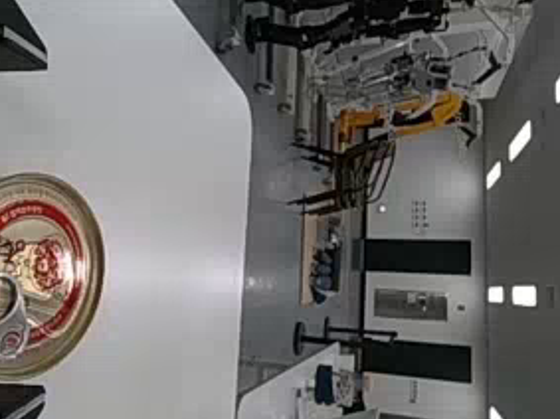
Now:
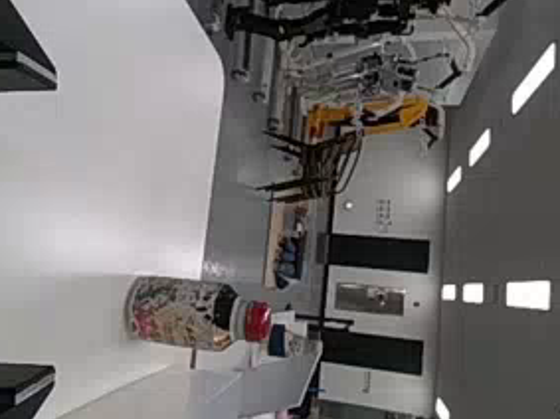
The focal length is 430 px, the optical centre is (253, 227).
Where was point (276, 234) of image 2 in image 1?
[310, 248]
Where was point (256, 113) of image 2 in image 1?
[282, 125]
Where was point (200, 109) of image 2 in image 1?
[225, 173]
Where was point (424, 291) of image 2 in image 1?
[468, 294]
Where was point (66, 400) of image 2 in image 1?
out of view
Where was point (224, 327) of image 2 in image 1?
out of view
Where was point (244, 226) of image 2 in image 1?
[277, 242]
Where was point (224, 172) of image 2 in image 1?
[253, 190]
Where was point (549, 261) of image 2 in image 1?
out of view
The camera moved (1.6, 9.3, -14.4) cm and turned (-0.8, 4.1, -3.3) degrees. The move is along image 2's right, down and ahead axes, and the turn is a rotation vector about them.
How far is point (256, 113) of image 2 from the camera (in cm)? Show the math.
Same point in image 1: (282, 125)
Lens distortion: small
With the camera's turn undone = (282, 125) rotated by (0.8, -4.1, 3.3) degrees = (257, 120)
Shift in y = 120 - 113 = 7 px, too small to triangulate
Depth ≈ 392.6 cm
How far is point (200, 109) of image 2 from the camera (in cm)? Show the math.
Same point in image 1: (225, 173)
Lens distortion: small
With the camera's turn undone = (225, 173) rotated by (0.8, -4.1, 3.3) degrees = (197, 164)
Shift in y = 164 - 109 = 55 px
Pixels from centre = 164 - 227 = -63 px
Depth = (focal length * move down - pixels from centre * move ahead) / shift = (430 * 9.3 - (-63) * (-14.4)) / 55 = (3999 - 907.2) / 55 = 3091.8 / 55 = 56.2 cm
